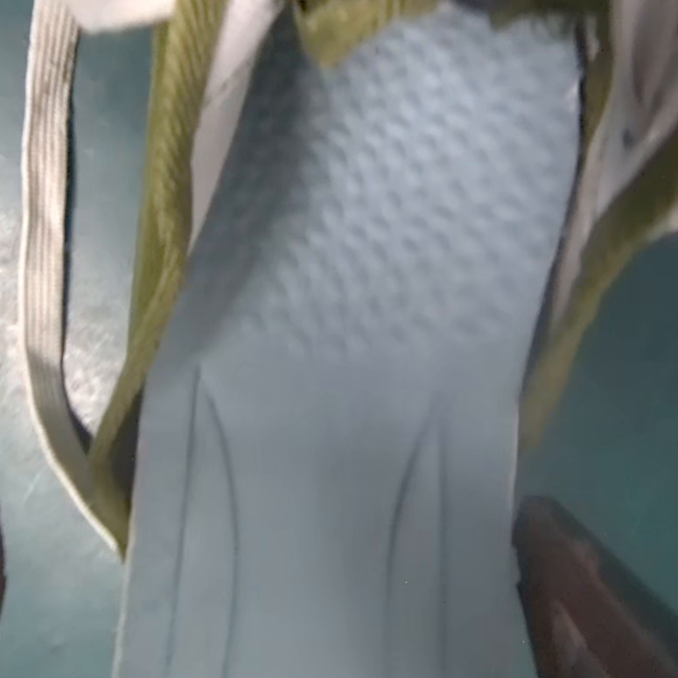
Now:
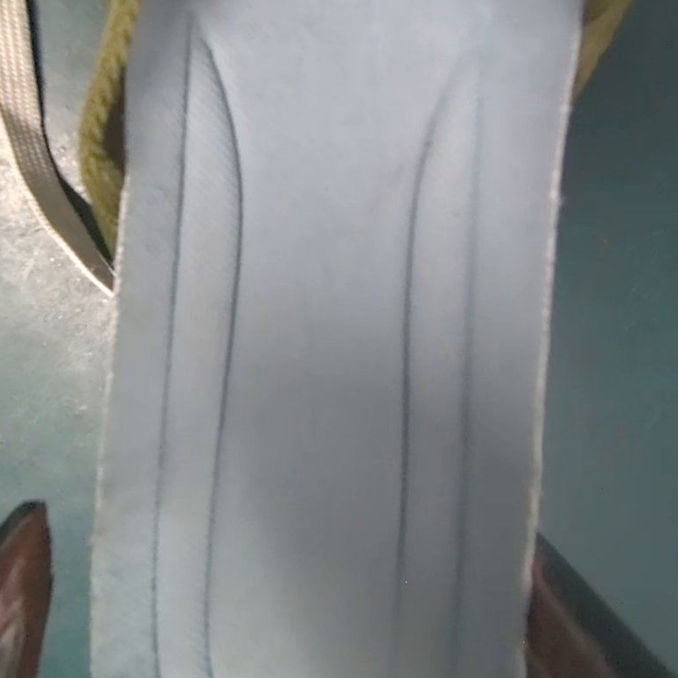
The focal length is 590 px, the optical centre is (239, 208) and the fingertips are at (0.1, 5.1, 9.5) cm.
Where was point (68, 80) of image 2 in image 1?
[90, 324]
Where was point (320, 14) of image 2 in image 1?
[306, 371]
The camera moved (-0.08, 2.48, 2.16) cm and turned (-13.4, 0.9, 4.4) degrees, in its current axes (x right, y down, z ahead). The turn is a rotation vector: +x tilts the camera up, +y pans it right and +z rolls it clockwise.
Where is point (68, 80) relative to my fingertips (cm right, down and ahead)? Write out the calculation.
In image 1: (90, 324)
Lens distortion: small, but non-square pixels can throw off triangulation
Depth by eye ~ 14.9 cm
Right of the camera ~ -4.3 cm
Down from the camera ~ -3.0 cm
Offset = (right, down, depth) - fingertips = (-4.3, -3.0, 14.9) - (0.1, 5.1, 9.5) = (-4.4, -8.1, 5.4) cm
Would the fingertips close on that exact spot? no
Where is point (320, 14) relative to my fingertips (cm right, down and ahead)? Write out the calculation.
In image 1: (306, 371)
Lens distortion: small, but non-square pixels can throw off triangulation
Depth by eye ~ 7.9 cm
Right of the camera ~ 1.1 cm
Down from the camera ~ -2.4 cm
Offset = (right, down, depth) - fingertips = (1.1, -2.4, 7.9) - (0.1, 5.1, 9.5) = (1.0, -7.5, -1.6) cm
Would the fingertips close on that exact spot? no
